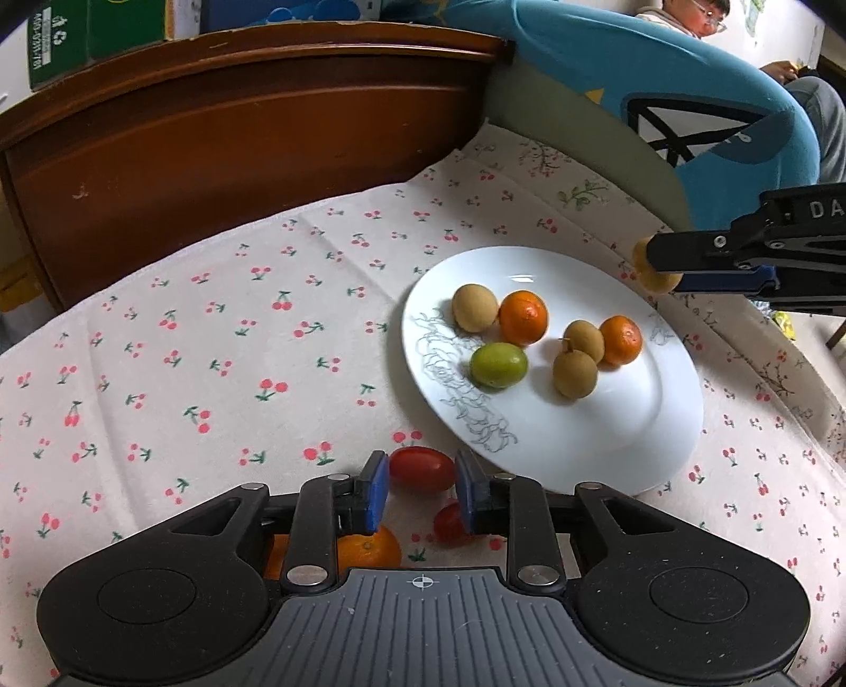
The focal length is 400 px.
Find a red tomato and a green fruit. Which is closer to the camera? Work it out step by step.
Red tomato: pixel (421, 470), depth ≈ 15.4 cm
Green fruit: pixel (498, 365), depth ≈ 20.2 cm
Depths: 15.4 < 20.2
Closer to the camera: red tomato
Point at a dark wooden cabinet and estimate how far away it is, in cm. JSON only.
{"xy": [238, 132], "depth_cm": 24.7}
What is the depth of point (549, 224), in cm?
31.0
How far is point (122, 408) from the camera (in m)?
0.168
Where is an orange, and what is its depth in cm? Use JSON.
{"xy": [367, 547], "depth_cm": 13.2}
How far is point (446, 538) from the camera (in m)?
0.154
